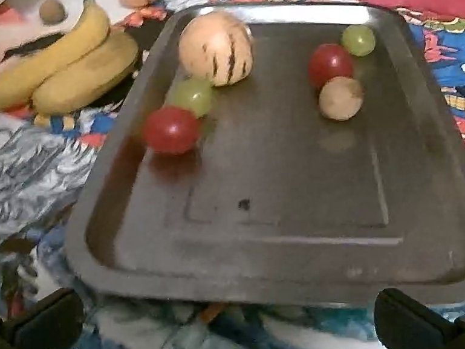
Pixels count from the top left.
Q1. In the camera's view, which way would the small tan fruit at (340, 97) need to slide to line up with the striped pale melon-like fruit at (216, 47): right or left?
A1. left

Q2. With the photo rotated by two full turns, is the small tan fruit at (340, 97) to the left or right of the green grape at (192, 95)?
A2. right

